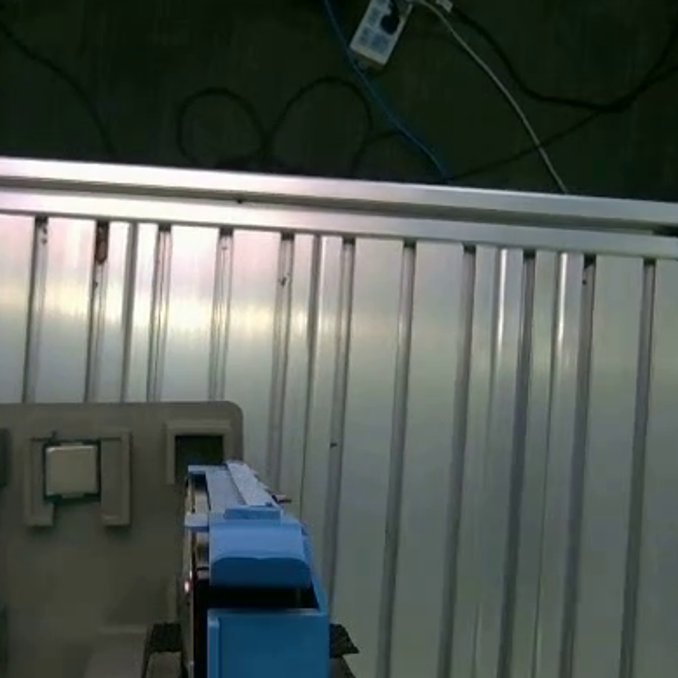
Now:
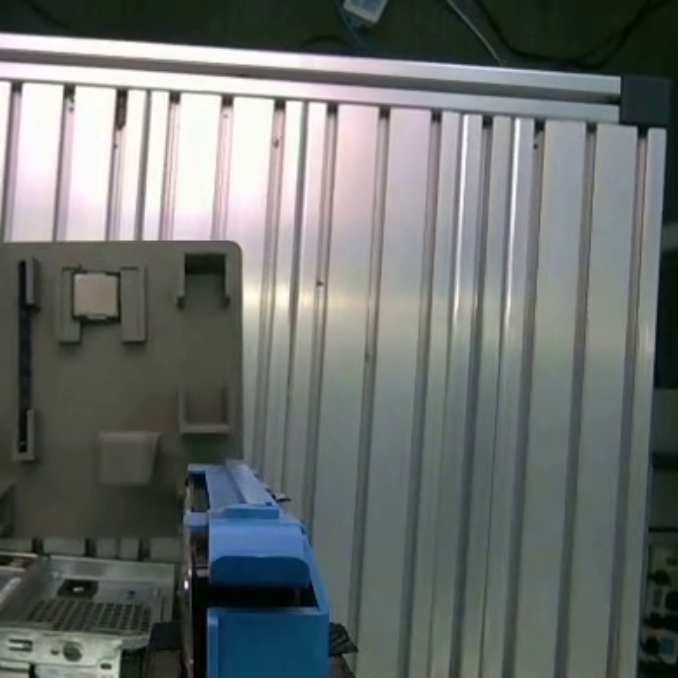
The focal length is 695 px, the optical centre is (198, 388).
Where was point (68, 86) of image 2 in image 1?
[40, 216]
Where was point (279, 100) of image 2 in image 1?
[287, 232]
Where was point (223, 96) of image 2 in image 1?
[221, 228]
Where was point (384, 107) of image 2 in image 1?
[408, 240]
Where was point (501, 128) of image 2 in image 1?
[544, 264]
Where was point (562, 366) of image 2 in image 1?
[616, 542]
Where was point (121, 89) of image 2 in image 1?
[101, 220]
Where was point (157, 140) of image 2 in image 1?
[144, 279]
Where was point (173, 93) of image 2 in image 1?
[162, 224]
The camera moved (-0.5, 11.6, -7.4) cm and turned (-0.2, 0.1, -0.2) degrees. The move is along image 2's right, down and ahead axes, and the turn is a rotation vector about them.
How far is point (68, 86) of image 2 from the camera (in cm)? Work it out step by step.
Match in image 1: (40, 216)
Lens distortion: small
Without the rotation = (40, 216) rotated by (0.2, -0.1, 0.2) degrees = (39, 213)
Disparity in y = 213 − 86 = 127 px
Pixels from centre = 213 − 388 = -175 px
Depth = (focal length × move down − pixels from centre × move ahead) / disparity = (695 × 11.6 − (-175) × (-7.4)) / 127 = (8062 − 1295) / 127 = 6767 / 127 = 53.3 cm
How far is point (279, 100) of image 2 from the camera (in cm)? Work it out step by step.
Match in image 1: (287, 232)
Lens distortion: small
Without the rotation = (287, 232) rotated by (0.2, -0.1, 0.2) degrees = (286, 230)
Disparity in y = 230 − 100 = 130 px
Pixels from centre = 230 − 388 = -158 px
Depth = (focal length × move down − pixels from centre × move ahead) / disparity = (695 × 11.6 − (-158) × (-7.4)) / 130 = (8062 − 1169.2) / 130 = 6892.8 / 130 = 53.0 cm
